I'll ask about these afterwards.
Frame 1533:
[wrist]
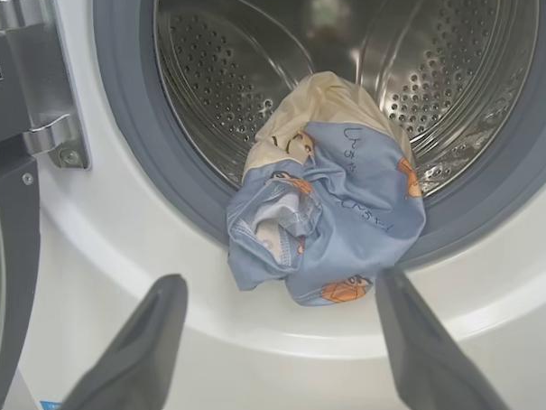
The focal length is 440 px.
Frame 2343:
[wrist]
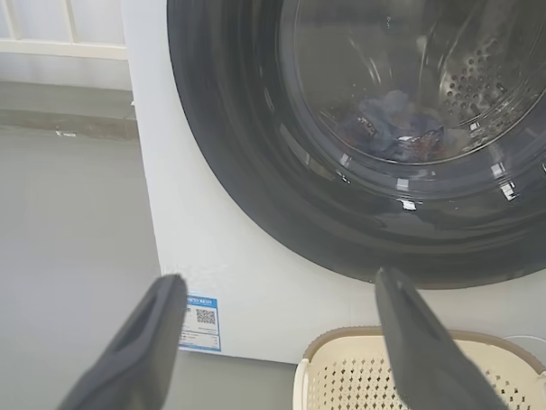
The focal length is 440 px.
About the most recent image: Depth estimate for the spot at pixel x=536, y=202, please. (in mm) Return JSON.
{"estimate_mm": 443}
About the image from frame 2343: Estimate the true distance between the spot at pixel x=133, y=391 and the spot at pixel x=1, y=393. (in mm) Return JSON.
{"estimate_mm": 704}
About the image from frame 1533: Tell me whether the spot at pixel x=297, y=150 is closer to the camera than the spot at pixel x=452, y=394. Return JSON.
{"estimate": false}
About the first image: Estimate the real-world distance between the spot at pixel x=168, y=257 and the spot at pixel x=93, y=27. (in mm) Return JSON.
{"estimate_mm": 183}
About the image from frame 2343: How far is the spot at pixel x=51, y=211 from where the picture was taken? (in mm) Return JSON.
{"estimate_mm": 1049}
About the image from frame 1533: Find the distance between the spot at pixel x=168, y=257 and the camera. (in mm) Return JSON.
{"estimate_mm": 382}
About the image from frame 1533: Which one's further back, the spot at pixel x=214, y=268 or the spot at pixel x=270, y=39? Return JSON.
{"estimate": "spot at pixel x=270, y=39"}
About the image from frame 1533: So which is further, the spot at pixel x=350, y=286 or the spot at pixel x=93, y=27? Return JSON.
{"estimate": "spot at pixel x=350, y=286"}
